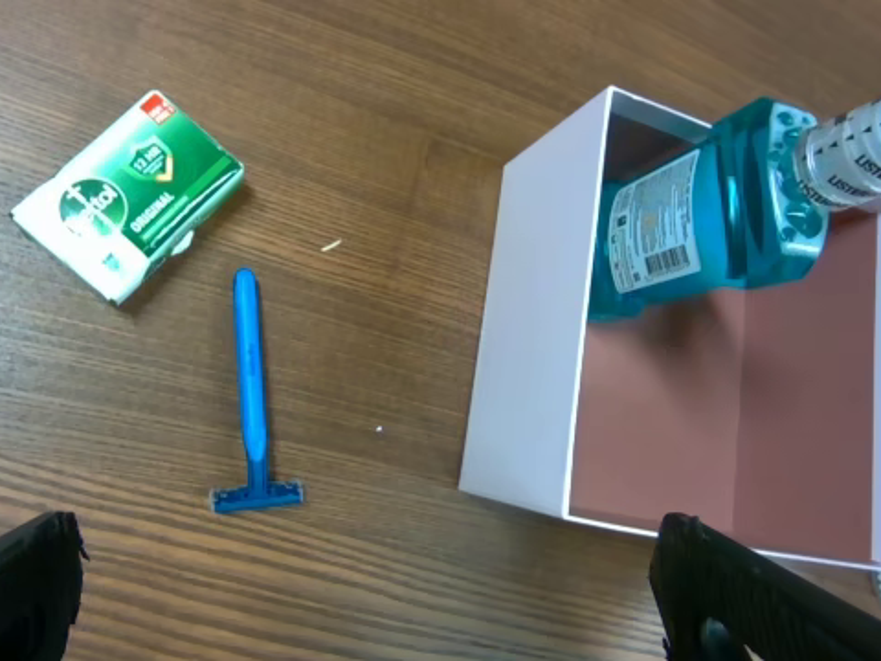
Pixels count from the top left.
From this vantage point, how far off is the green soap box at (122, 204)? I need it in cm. around 25.8 centimeters
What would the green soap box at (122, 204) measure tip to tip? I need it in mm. around 84 millimeters
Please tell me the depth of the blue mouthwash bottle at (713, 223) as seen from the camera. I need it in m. around 0.256 meters
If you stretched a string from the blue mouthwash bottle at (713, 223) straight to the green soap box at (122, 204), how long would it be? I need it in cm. around 25.7 centimeters
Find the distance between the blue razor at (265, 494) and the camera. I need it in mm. around 277 millimeters
